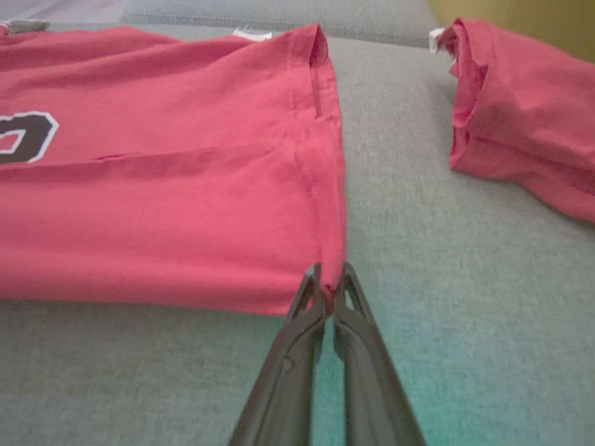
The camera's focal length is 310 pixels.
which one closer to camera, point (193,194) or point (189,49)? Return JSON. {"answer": "point (193,194)"}
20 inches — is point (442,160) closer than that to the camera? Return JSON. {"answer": true}
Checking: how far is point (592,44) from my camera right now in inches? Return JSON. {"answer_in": 15.3}
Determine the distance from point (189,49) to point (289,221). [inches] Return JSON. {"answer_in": 6.4}
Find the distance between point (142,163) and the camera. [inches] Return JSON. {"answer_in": 5.9}
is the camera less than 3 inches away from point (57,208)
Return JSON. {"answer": false}
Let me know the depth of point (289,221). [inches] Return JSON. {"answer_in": 5.1}
